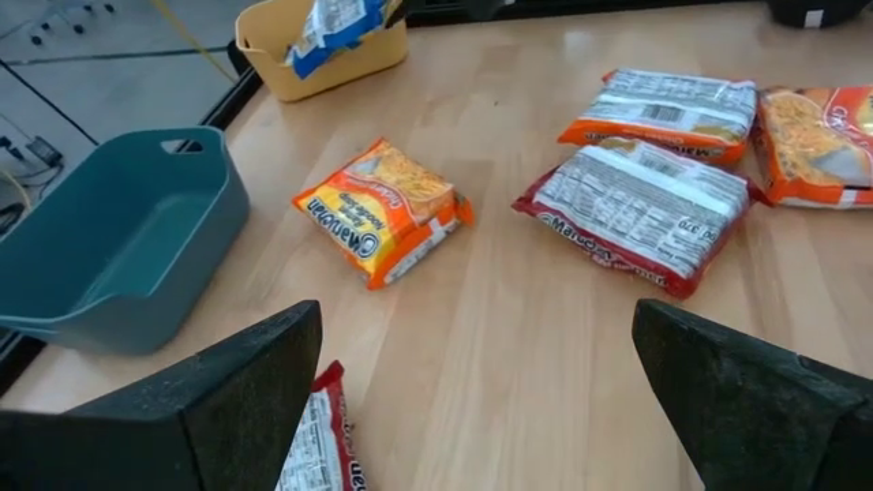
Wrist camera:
For the teal tub at (113, 253) to be kept by the crop, which half of the frame should be trimmed off, left or right? -> right
Say someone nudges the orange packet at (813, 134) straight away from the middle of the picture. Would it slide right or left? -> right
